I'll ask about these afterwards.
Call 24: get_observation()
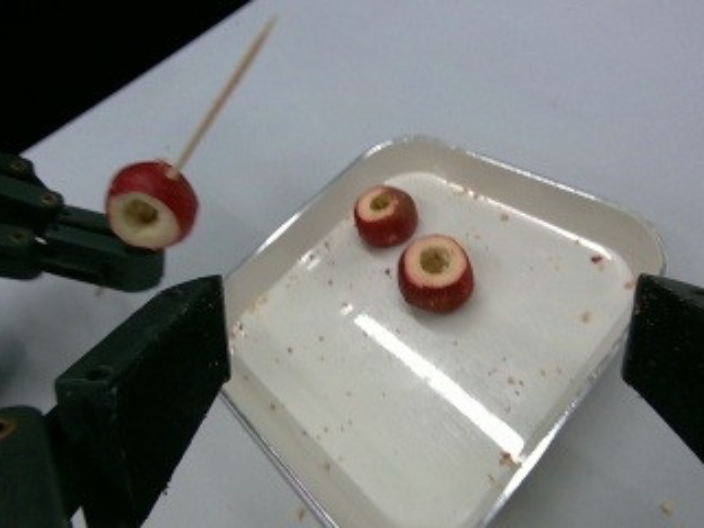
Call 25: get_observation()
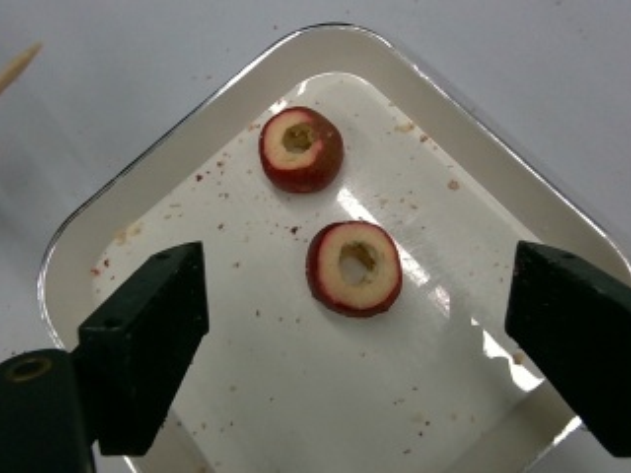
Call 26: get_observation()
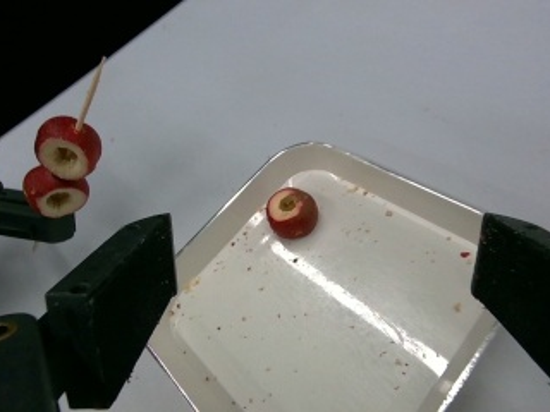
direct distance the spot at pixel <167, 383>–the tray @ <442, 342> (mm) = 138
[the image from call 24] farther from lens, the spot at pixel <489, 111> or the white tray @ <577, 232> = spot at pixel <489, 111>
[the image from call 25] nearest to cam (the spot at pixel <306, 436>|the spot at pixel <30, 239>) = spot at pixel <306, 436>
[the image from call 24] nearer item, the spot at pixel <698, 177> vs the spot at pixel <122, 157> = spot at pixel <698, 177>
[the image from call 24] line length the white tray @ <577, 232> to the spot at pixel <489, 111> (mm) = 104
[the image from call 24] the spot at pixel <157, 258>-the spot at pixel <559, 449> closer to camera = spot at pixel <559, 449>
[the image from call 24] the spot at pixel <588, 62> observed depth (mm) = 260
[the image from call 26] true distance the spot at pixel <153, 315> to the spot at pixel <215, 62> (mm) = 330
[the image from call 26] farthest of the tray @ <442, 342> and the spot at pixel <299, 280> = spot at pixel <299, 280>
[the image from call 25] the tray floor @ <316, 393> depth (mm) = 139
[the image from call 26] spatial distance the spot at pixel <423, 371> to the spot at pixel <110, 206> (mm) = 247
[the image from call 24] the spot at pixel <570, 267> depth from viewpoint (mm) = 183
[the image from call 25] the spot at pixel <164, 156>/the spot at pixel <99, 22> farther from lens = spot at pixel <99, 22>
